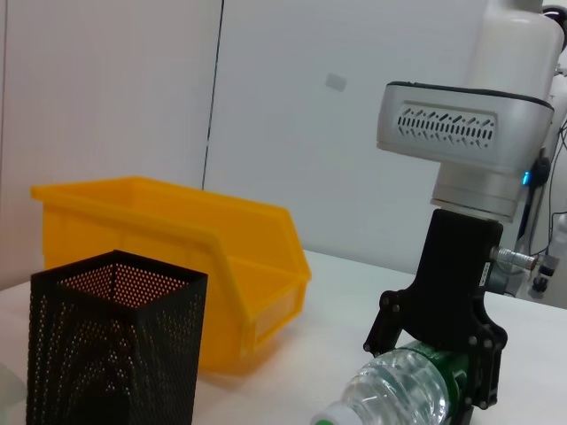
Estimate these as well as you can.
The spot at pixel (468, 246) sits 14 in from the camera.
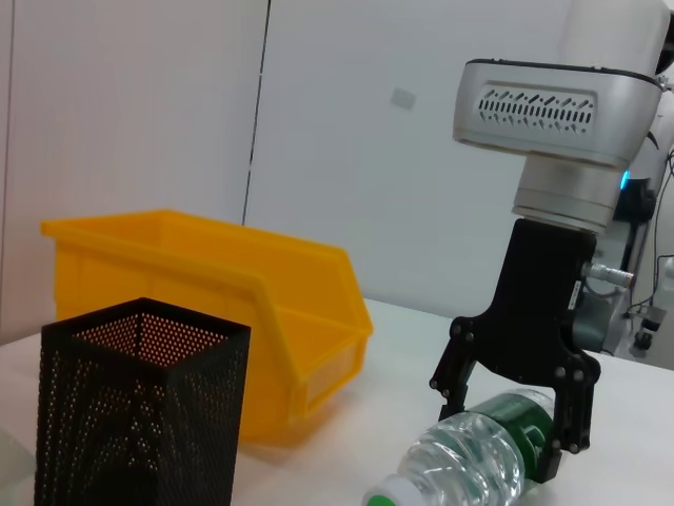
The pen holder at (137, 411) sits 11 in from the camera.
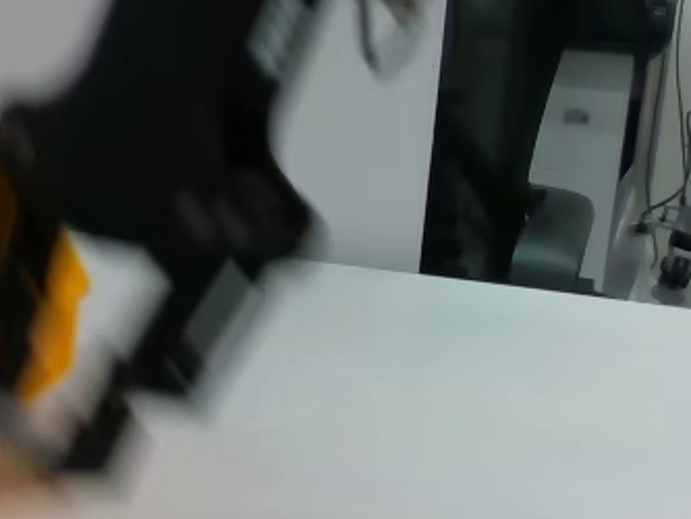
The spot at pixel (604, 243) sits 98 in from the camera.
